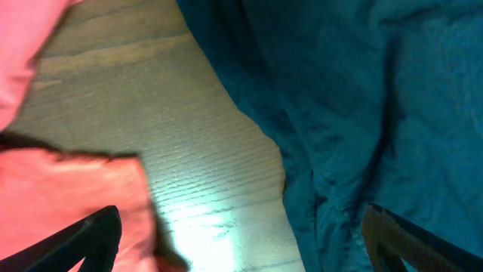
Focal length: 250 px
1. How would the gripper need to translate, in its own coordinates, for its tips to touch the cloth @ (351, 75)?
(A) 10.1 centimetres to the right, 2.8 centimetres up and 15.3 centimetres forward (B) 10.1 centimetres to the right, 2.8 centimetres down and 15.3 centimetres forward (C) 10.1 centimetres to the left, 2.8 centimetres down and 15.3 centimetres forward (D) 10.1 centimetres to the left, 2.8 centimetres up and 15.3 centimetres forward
A
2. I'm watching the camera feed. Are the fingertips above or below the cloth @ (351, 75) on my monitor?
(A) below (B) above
A
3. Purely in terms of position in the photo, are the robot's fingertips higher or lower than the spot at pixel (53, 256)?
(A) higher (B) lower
A
